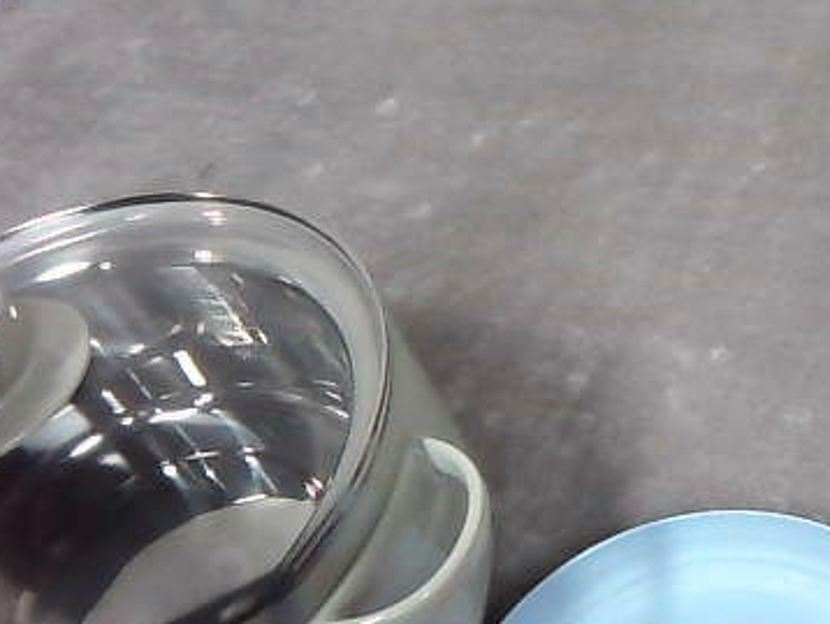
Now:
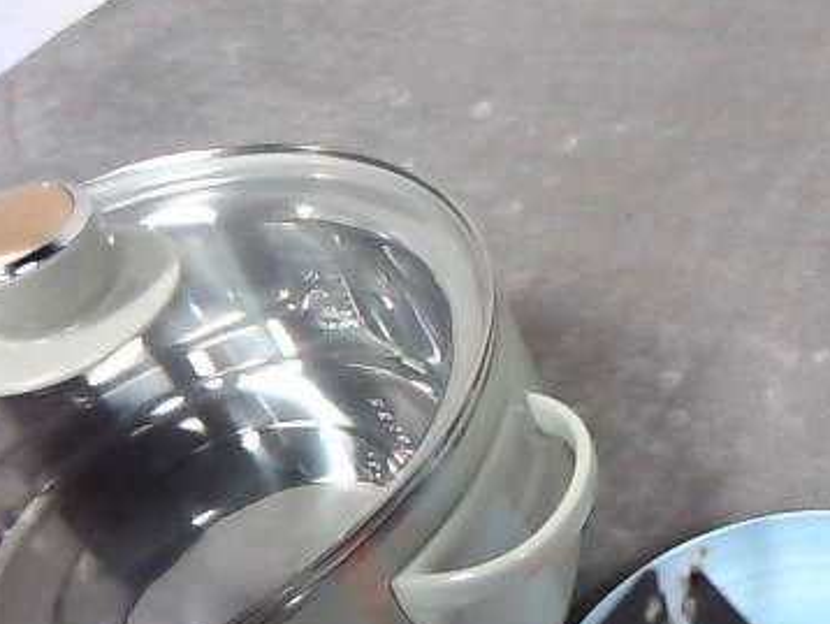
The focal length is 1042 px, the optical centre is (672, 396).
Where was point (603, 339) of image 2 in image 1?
[512, 344]
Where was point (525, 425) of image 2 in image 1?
[424, 466]
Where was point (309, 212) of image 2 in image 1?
[207, 256]
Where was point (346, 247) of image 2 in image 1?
[246, 284]
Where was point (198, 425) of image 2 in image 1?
[120, 461]
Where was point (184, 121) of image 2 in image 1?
[90, 129]
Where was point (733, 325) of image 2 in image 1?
[635, 325]
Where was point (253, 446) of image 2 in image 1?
[176, 476]
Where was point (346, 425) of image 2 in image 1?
[264, 451]
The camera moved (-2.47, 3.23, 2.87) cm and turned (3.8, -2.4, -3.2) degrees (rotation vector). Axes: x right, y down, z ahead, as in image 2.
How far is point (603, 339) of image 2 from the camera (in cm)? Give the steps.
Same point in image 1: (512, 344)
Lens distortion: small
Corrected for the turn = (512, 344) rotated by (-3.8, 2.4, 3.2) degrees = (558, 406)
Disparity in y = 406 - 339 = 67 px
Pixels from centre = 406 - 396 = 10 px
Depth = (focal length * move down - pixels from centre * move ahead) / disparity = (1042 * 3.23 - 10 * 2.87) / 67 = (3365.66 - 28.7) / 67 = 3336.96 / 67 = 49.8 cm
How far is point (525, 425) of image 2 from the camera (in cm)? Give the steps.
Same point in image 1: (424, 466)
Lens distortion: small
Corrected for the turn = (424, 466) rotated by (-3.8, 2.4, 3.2) degrees = (463, 522)
Disparity in y = 522 - 425 = 97 px
Pixels from centre = 522 - 396 = 126 px
Depth = (focal length * move down - pixels from centre * move ahead) / disparity = (1042 * 3.23 - 126 * 2.87) / 97 = (3365.66 - 361.62) / 97 = 3004.04 / 97 = 31.0 cm
